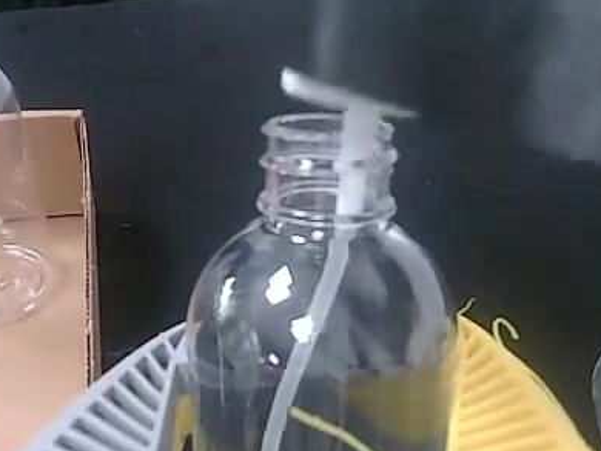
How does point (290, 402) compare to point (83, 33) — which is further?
point (83, 33)

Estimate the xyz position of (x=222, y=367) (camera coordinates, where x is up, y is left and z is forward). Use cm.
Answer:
(-2.1, 1.1, 10.3)

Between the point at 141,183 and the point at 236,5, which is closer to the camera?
the point at 141,183

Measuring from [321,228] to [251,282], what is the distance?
0.013m

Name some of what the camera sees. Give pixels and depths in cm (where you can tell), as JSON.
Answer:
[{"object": "clear bottle", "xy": [324, 250]}, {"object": "thin dip tube", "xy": [293, 390], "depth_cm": 10.0}]

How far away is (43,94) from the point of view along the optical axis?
0.393 meters

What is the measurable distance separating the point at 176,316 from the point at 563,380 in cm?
15.3

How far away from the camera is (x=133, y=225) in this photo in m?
0.319

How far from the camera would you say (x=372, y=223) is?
0.333 ft

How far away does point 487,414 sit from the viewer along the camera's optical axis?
0.332 ft

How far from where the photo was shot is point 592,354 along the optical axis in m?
0.283

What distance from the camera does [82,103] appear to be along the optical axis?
0.389 meters

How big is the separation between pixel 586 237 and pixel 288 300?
0.274 meters

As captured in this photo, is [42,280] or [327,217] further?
[42,280]

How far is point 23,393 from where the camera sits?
0.807 ft

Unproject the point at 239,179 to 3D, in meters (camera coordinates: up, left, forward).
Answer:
(0.023, 0.030, 0.350)

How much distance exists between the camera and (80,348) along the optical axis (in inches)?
10.26

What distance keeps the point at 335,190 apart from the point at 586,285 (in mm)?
248
